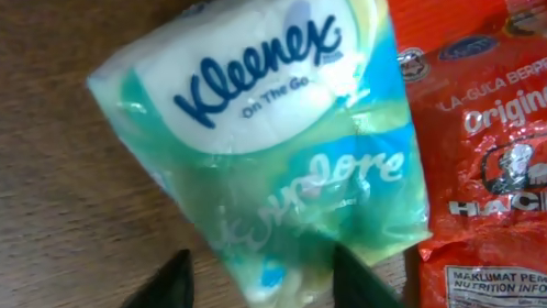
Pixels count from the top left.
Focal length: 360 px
[request] does the green-and-white Kleenex tissue pack near (265,107) sit further than 10 cm away from the lens
True or false?
[reply] false
[request] Could you tell me how far apart the green-and-white Kleenex tissue pack near (265,107) and the surface at (395,169) really are? Answer in a sentence.
[reply] The straight-line distance between the green-and-white Kleenex tissue pack near (265,107) and the surface at (395,169) is 3.3 cm.
[request] I want to know how far the surface at (139,265) is from the camera. Answer in a sentence.
[reply] Relative to the camera, the surface at (139,265) sits at a depth of 10.2 cm.
[request] Tell me the distance from the viewpoint to the surface at (15,295). Answer in a sentence.
[reply] The surface at (15,295) lies at roughly 9.5 cm from the camera.
[request] How far is the surface at (151,210) away from the surface at (15,295)? Answer in a sentence.
[reply] In the real scene, the surface at (151,210) and the surface at (15,295) are separated by 4.2 cm, point to point.
